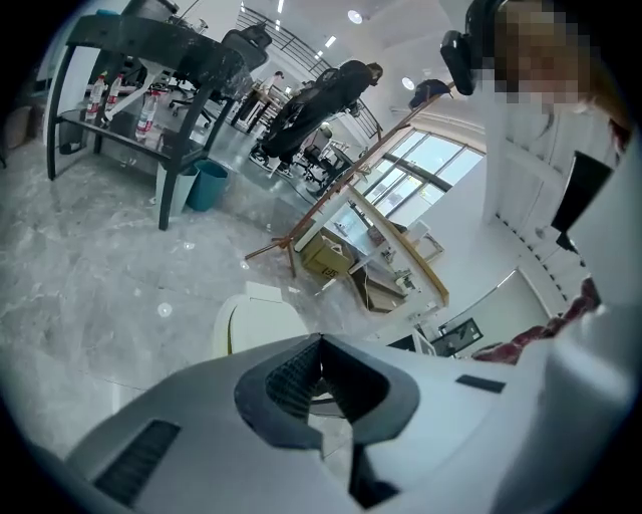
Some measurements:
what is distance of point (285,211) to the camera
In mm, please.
1262 mm.
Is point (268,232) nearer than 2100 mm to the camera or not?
Yes.
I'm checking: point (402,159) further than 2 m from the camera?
Yes.
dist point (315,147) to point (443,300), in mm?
3398 mm.
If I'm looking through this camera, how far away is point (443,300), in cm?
50.8 cm.
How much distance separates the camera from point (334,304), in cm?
131.3 cm.
